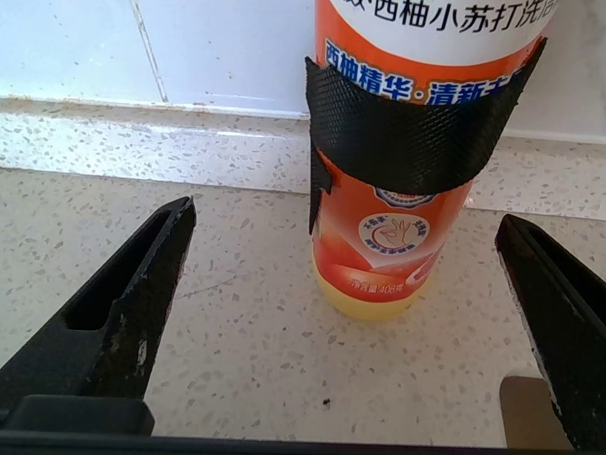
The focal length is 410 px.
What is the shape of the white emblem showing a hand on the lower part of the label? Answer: The emblem is oval.
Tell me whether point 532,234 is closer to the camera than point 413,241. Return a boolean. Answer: true
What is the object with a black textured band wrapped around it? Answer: It is a bottle of cleaning liquid.
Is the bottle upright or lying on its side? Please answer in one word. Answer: Upright
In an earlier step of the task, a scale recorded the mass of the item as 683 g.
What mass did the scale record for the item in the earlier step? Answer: The scale recorded a mass of 683 g.
